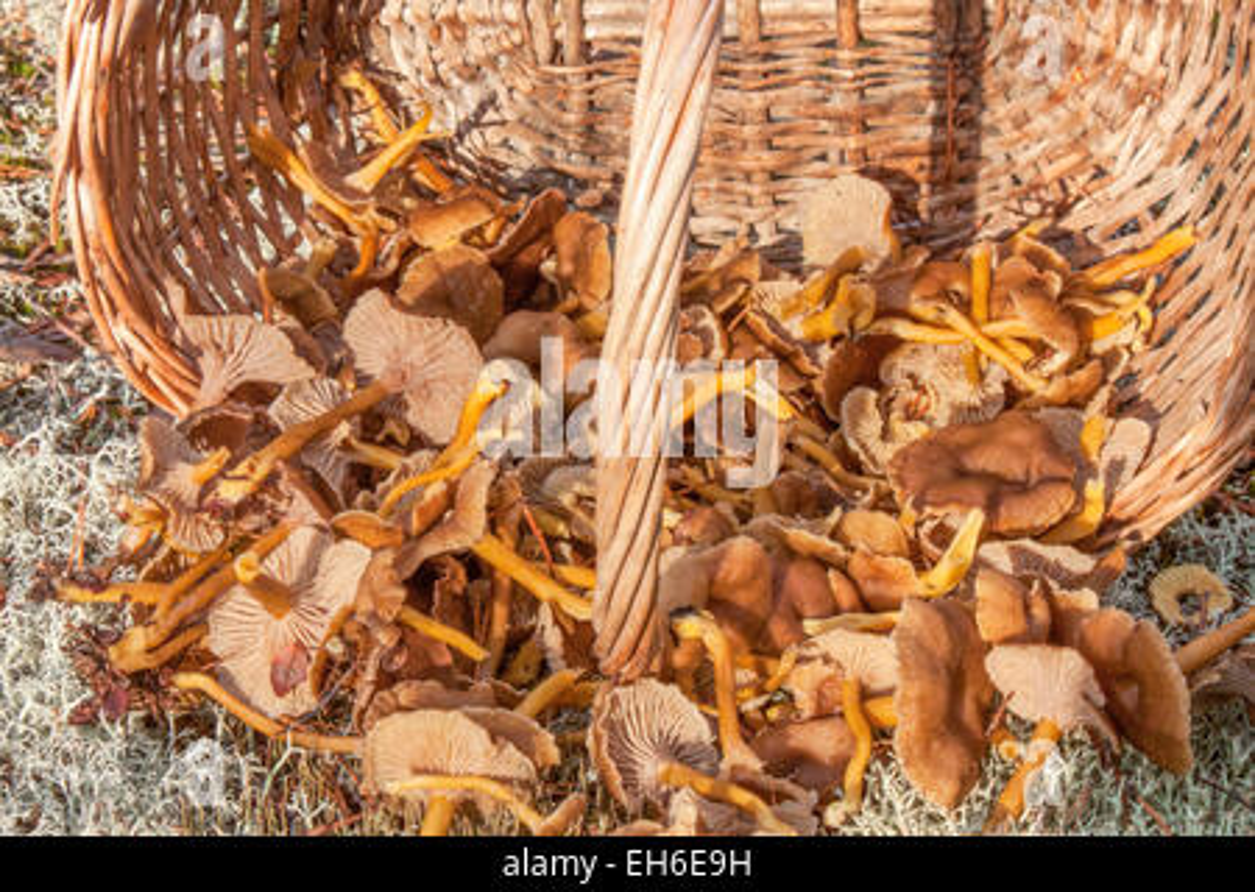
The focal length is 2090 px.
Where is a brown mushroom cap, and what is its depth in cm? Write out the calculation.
Pixel: (941, 701)
Endpoints: (935, 603), (946, 806)
Size in the image = sqrt((946 - 935)^2 + (806 - 603)^2) = 203 px
Actual size ≈ 4.8 cm
Depth = focal length * actual size / size in the image = 2090 * 4.8 / 203 = 49.4 cm
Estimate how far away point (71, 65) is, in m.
0.551
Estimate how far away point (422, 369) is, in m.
0.575
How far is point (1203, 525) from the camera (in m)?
0.621
